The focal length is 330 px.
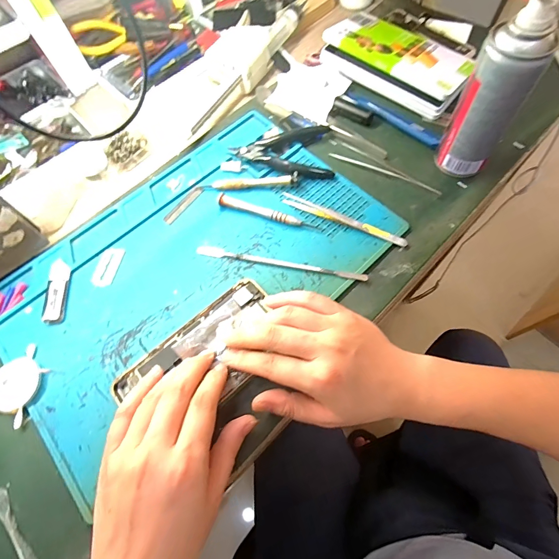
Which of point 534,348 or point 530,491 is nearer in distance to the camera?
point 530,491

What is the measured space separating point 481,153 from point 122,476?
0.423 meters

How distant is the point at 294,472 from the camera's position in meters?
0.452

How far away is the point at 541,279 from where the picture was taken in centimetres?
113.1

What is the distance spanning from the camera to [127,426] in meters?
0.235

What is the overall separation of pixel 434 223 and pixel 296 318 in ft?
0.627

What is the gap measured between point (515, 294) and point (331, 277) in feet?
3.604

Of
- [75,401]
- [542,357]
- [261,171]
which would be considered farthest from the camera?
[542,357]

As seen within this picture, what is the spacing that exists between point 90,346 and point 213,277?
0.130m

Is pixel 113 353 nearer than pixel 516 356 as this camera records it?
Yes

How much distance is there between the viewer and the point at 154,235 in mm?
359

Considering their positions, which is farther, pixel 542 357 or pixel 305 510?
pixel 542 357

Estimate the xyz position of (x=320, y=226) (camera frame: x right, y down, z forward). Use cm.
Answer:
(4.3, -5.6, 35.0)

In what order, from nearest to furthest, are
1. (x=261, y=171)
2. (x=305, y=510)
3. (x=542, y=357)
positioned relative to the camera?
(x=261, y=171) → (x=305, y=510) → (x=542, y=357)

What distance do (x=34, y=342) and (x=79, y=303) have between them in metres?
0.051

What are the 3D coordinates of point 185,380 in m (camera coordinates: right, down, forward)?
(-0.071, 0.076, 0.250)

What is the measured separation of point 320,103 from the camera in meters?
0.416

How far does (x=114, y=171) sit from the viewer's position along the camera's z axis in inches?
15.78

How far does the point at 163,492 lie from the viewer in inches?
8.02

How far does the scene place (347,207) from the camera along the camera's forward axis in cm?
35.8

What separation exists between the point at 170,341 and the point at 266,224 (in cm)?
15.3

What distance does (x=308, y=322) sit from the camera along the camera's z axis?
0.264m

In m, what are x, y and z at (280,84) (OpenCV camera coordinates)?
(0.001, -0.258, 0.439)
